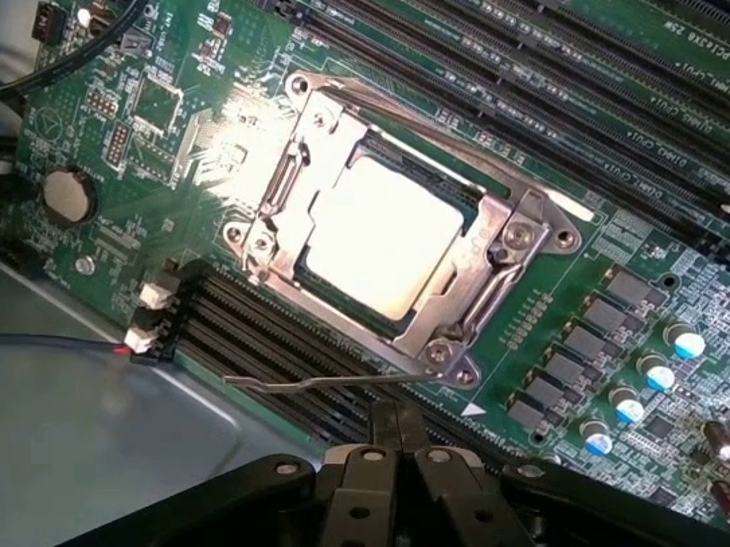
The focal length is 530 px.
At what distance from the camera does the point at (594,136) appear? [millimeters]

147 millimeters.

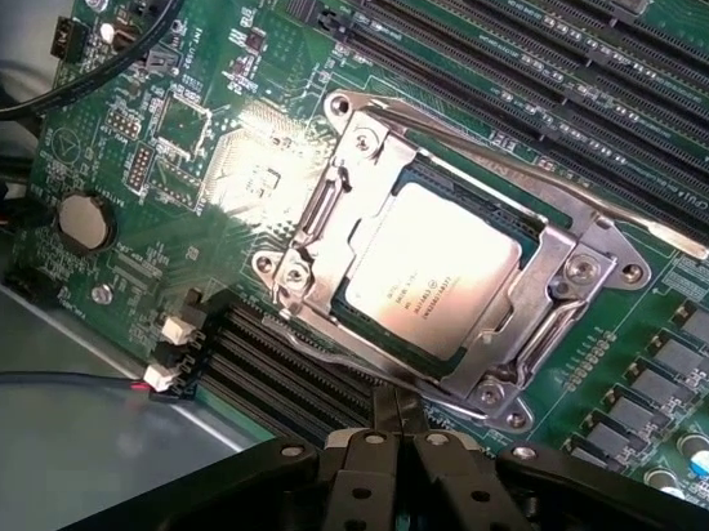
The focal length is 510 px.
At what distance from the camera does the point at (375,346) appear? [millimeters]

160 millimeters.

